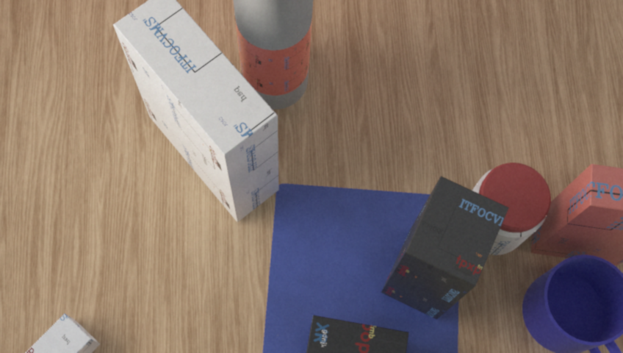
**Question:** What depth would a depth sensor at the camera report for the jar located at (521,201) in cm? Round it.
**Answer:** Around 83 centimetres

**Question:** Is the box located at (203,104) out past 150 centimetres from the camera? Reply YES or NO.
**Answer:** NO

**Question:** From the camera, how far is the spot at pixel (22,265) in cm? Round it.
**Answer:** Around 90 centimetres

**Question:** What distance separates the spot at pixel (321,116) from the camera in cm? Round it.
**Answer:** Around 97 centimetres

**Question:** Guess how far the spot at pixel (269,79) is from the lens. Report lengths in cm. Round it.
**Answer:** Around 89 centimetres

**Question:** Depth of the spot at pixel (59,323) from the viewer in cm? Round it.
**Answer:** Around 84 centimetres

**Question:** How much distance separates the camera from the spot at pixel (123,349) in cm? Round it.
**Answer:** Around 88 centimetres

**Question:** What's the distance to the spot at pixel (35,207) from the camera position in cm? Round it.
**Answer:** Around 92 centimetres

